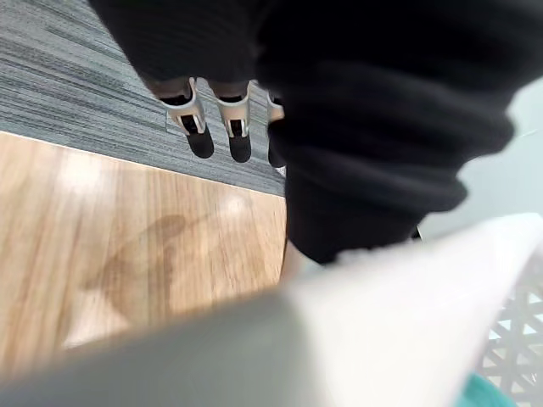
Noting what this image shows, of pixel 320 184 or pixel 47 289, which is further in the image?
pixel 47 289

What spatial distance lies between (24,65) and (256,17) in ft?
2.576

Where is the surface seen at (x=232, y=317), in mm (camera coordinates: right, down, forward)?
(-14, 34, 83)

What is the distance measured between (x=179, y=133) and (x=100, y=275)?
70.3cm

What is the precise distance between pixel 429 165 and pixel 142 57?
7.2 centimetres

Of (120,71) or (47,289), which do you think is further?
(120,71)

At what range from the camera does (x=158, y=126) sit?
0.698 m

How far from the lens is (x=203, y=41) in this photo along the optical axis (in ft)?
0.182

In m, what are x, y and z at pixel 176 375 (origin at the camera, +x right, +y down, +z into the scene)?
(-0.028, 0.045, 0.071)

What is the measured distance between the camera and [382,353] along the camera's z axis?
0.077 meters

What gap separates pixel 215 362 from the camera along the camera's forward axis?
0.238 feet

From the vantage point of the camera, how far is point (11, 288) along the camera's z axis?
9.2 centimetres

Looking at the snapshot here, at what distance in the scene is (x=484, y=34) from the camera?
0.039 metres

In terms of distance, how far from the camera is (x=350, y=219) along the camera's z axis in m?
0.065

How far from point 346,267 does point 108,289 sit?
3.82 inches

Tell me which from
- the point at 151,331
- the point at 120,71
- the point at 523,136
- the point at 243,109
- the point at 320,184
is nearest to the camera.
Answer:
the point at 320,184

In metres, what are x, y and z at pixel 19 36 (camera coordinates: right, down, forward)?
(-0.573, -0.392, 0.558)

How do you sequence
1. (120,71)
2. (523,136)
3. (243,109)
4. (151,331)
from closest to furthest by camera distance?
(151,331) < (243,109) < (120,71) < (523,136)

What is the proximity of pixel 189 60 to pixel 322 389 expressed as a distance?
0.090 metres

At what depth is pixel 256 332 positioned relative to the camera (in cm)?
7.6

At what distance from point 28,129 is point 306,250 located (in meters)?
0.677

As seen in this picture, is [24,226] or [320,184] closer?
[320,184]

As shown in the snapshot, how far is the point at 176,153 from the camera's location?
70.3cm
